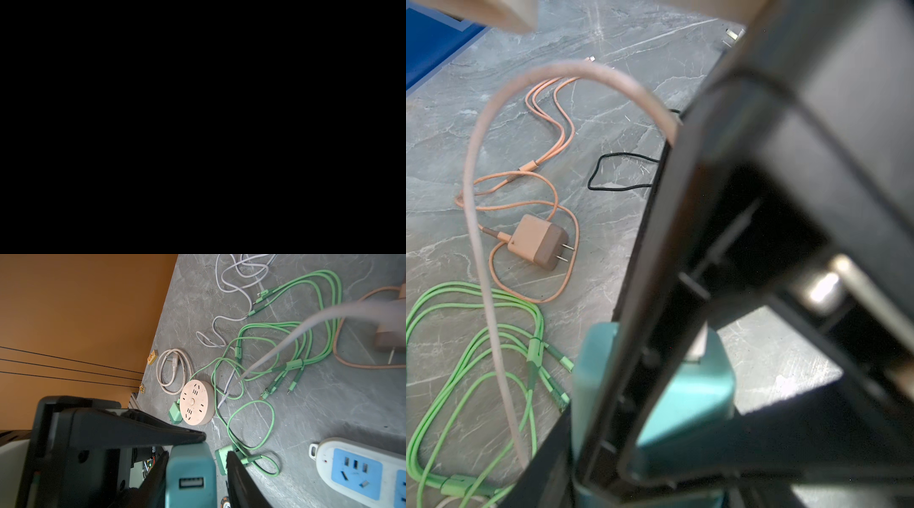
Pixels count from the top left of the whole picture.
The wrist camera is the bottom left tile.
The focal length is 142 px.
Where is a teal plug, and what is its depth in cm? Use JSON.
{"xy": [189, 458], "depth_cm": 7.4}
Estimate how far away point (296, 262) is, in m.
0.243
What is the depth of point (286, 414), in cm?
22.3
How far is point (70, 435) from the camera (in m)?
0.082
